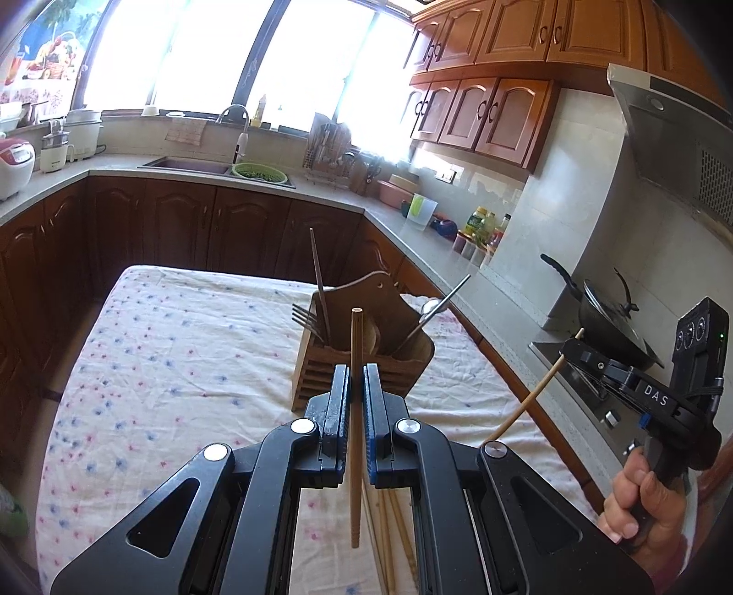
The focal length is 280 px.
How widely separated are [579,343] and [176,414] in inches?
16.50

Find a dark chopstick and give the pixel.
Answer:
(320,284)

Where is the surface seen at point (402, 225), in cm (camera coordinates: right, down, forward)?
(24.3, -36.2, 131.9)

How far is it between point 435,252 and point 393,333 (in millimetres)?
800

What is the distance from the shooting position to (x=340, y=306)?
342 mm

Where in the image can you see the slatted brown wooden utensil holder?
(362, 362)

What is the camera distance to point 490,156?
0.987 m

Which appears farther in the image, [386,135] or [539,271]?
[386,135]

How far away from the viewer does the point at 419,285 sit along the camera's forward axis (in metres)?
0.928

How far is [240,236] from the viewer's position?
49.87 inches

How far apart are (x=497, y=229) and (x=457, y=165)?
2.048 ft

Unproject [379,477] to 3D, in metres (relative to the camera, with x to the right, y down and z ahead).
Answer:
(0.007, 0.045, 0.062)

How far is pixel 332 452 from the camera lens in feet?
0.223

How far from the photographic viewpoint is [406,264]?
1010mm

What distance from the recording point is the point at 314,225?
53.38 inches

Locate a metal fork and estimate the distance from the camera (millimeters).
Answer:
(308,321), 278 millimeters

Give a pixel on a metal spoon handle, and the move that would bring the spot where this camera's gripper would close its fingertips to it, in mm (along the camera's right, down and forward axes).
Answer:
[440,306], offset (112, -27, 217)

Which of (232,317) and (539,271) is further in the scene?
(539,271)

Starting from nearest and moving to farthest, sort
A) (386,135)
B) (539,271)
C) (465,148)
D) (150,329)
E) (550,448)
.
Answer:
(150,329) < (550,448) < (539,271) < (465,148) < (386,135)

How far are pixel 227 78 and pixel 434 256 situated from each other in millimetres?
1772

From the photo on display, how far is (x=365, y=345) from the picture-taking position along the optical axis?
328mm
